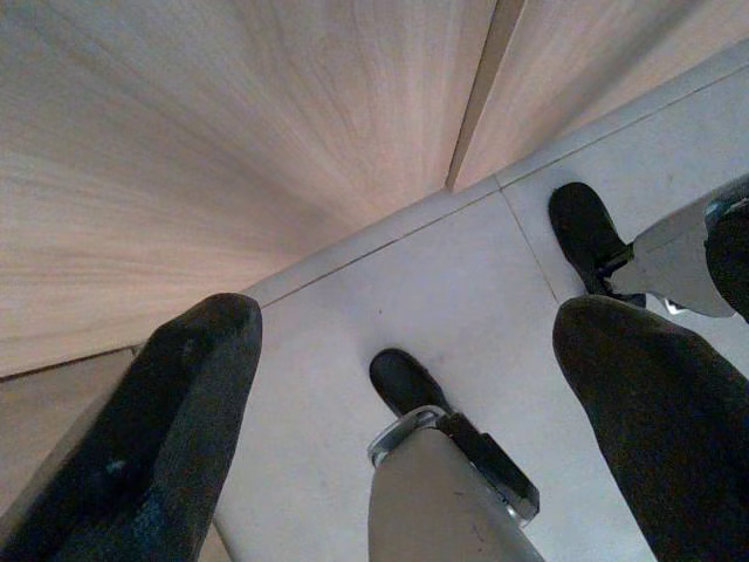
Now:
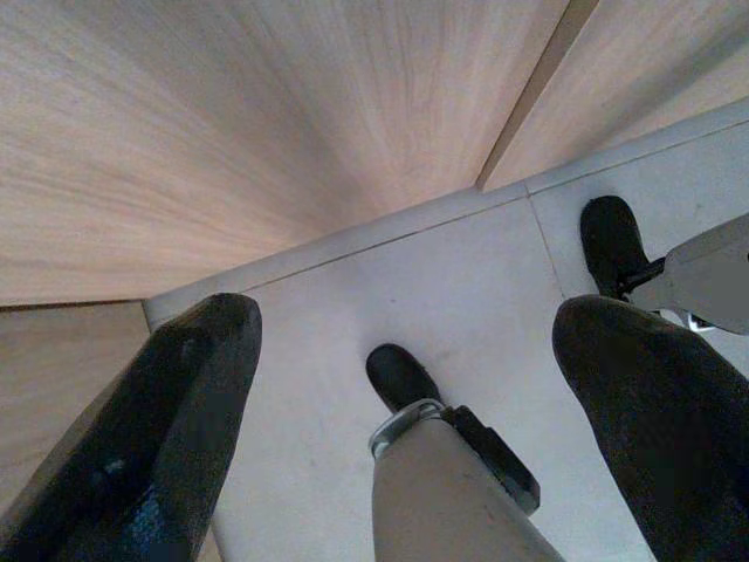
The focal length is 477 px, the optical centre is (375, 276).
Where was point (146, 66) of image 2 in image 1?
[65, 161]
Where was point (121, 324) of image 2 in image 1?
[112, 374]
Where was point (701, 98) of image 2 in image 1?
[655, 74]
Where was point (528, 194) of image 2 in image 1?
[500, 188]
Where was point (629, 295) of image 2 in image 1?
[609, 279]
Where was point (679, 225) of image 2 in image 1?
[653, 198]
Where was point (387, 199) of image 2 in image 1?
[358, 215]
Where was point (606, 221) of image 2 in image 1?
[576, 208]
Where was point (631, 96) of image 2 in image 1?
[582, 86]
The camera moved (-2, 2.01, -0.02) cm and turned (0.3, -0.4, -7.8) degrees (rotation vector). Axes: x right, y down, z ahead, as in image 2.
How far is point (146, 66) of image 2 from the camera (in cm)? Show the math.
In image 1: (65, 161)
Lens distortion: small
Without the rotation = (65, 161) rotated by (-0.3, 0.4, 7.8) degrees = (88, 124)
Parallax in x = 88 - 146 = -58 px
Pixels from centre = 88 - 375 = -287 px
Depth = (focal length × move right - pixels from centre × move ahead) / parallax = (477 × (-2) - (-287) × (-0.02)) / (-58) = (-954 - 5.74) / (-58) = -959.74 / (-58) = 16.5 cm
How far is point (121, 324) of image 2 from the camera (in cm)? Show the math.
In image 1: (112, 374)
Lens distortion: small
Without the rotation = (112, 374) rotated by (-0.3, 0.4, 7.8) degrees = (105, 340)
Parallax in x = 105 - 121 = -16 px
Pixels from centre = 105 - 375 = -270 px
Depth = (focal length × move right - pixels from centre × move ahead) / parallax = (477 × (-2) - (-270) × (-0.02)) / (-16) = (-954 - 5.4) / (-16) = -959.4 / (-16) = 60.0 cm
